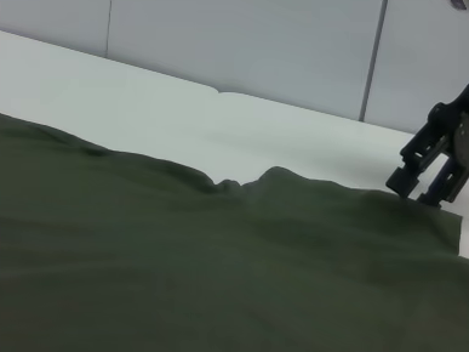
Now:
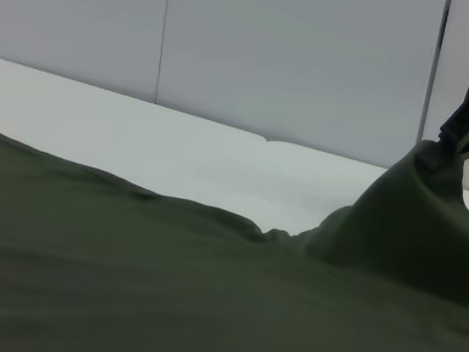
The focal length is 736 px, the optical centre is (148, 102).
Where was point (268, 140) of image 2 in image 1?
[220, 91]
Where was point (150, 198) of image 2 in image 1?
[101, 154]
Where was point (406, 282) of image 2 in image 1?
[356, 227]
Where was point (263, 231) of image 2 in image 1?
[215, 182]
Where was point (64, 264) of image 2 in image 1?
[13, 223]
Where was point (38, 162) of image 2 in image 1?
out of view
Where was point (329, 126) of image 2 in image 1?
[280, 76]
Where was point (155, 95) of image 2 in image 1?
[106, 49]
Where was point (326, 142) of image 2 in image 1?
[278, 92]
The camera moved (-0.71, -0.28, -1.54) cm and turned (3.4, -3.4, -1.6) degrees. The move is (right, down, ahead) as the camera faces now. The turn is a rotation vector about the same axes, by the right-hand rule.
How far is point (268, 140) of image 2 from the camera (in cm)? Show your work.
In image 1: (220, 91)
Lens distortion: small
Without the rotation = (220, 91) rotated by (-3.4, 3.4, 1.6) degrees = (264, 137)
Parallax in x = 264 − 268 = -4 px, too small to triangulate
Estimated depth ≈ 98.2 cm
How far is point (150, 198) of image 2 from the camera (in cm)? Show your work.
In image 1: (101, 154)
Lens distortion: small
Without the rotation = (101, 154) rotated by (-3.4, 3.4, 1.6) degrees = (143, 197)
Parallax in x = 143 − 150 = -7 px, too small to triangulate
Estimated depth ≈ 70.6 cm
